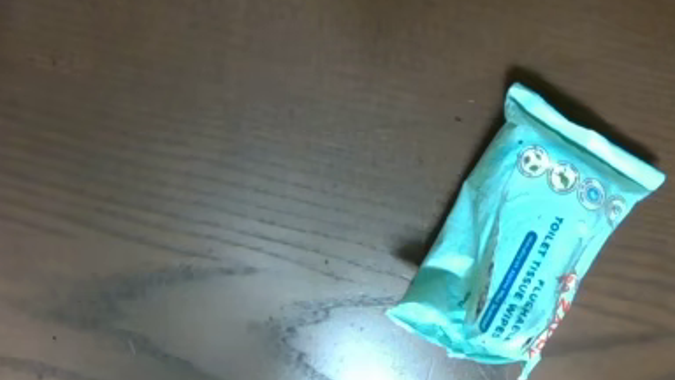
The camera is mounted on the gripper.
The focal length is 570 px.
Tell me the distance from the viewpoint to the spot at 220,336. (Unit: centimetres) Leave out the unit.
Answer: 29.8
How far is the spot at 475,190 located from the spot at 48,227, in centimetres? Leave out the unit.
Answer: 20.3
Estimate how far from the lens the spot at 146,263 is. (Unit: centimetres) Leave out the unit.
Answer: 29.2
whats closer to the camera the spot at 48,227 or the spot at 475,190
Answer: spot at 475,190
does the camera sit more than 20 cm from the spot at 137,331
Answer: yes
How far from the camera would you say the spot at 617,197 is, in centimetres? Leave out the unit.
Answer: 24.1
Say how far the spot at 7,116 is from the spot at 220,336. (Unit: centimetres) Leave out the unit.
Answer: 13.9
